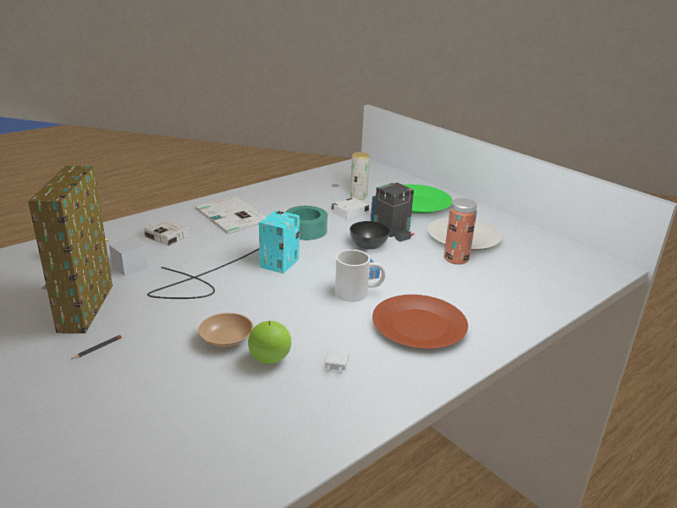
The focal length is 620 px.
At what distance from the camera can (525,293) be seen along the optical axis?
54.97 inches

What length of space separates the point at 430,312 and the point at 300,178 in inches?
32.57

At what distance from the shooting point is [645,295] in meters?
1.538

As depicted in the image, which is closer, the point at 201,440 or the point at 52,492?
the point at 52,492

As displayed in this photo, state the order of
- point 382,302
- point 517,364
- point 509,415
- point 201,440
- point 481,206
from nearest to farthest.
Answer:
point 201,440 < point 517,364 < point 382,302 < point 481,206 < point 509,415

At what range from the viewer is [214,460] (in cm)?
92.9

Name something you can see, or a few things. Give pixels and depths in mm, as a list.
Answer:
- box (166, 232): 1536 mm
- charger (337, 360): 1132 mm
- bowl (369, 232): 1602 mm

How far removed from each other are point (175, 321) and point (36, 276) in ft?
1.245

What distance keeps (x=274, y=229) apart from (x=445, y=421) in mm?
1222

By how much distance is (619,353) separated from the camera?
5.376ft

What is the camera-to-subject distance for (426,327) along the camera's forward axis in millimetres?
1254

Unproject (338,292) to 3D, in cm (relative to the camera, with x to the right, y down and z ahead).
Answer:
(-0.1, 8.4, 134.1)

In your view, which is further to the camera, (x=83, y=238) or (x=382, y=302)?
(x=382, y=302)

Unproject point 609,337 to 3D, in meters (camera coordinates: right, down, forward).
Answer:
(0.724, 0.223, 1.646)

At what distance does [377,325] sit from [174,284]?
1.532ft

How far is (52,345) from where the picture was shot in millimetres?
1159

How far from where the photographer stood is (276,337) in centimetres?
110.1

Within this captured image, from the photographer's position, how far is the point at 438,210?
179.1 centimetres
